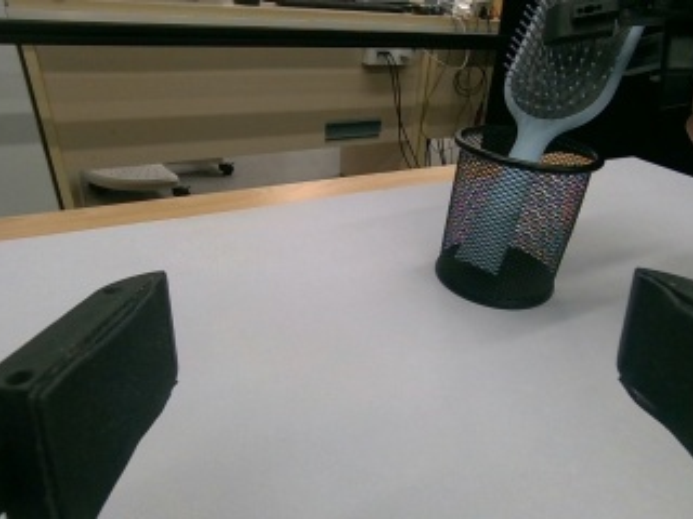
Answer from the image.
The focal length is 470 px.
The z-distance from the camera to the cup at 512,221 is 27.8 centimetres.
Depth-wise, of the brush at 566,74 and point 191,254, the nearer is the brush at 566,74.
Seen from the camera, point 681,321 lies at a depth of 7.3 centimetres.
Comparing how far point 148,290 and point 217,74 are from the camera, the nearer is point 148,290.
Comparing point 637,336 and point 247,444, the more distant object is point 247,444.
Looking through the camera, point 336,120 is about 155.9 centimetres away.
